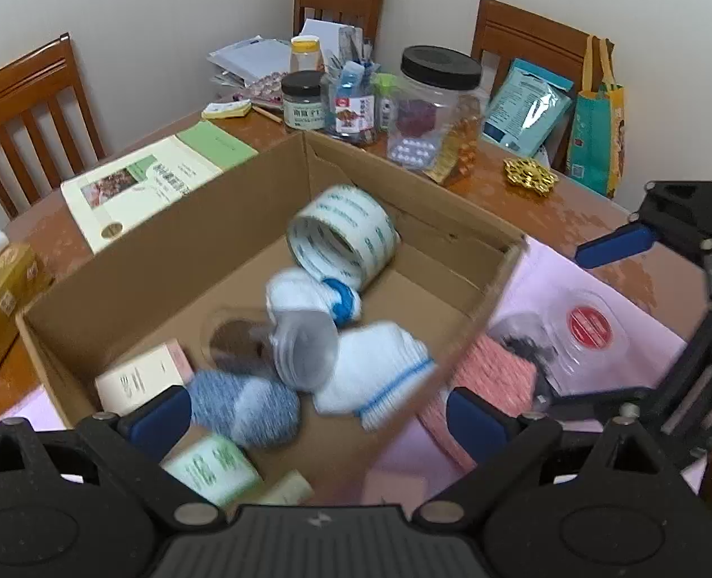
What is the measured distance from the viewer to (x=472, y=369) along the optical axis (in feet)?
0.867

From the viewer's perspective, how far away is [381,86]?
501 millimetres

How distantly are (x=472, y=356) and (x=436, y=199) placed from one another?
12.3cm

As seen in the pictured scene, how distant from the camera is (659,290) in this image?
1.305 ft

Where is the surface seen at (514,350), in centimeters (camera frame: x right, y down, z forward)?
(11.8, 4.5, 29.1)

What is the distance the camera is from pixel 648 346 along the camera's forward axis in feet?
1.136

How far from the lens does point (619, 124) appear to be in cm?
84.9

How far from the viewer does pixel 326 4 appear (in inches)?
47.80

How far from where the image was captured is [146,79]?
1.087m

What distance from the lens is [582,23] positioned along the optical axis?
78.6 cm

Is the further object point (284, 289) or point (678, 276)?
point (678, 276)

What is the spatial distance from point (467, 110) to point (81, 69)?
43.98 inches

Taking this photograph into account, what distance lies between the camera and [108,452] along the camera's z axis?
7.2 centimetres

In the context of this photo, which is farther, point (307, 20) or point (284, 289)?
point (307, 20)

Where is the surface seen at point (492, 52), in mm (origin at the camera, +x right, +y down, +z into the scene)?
(386, -642, 972)

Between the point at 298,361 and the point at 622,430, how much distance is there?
21.2 cm

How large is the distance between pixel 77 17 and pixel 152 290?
1081mm

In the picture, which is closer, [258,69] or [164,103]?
[258,69]

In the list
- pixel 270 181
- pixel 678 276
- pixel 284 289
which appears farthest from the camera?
pixel 678 276

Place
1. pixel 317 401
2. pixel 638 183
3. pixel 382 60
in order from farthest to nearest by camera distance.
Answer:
pixel 382 60 > pixel 638 183 > pixel 317 401

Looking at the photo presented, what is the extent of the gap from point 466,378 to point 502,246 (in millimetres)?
101

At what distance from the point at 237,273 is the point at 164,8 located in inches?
45.02

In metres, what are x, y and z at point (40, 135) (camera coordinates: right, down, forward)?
(-0.887, -0.447, 0.880)
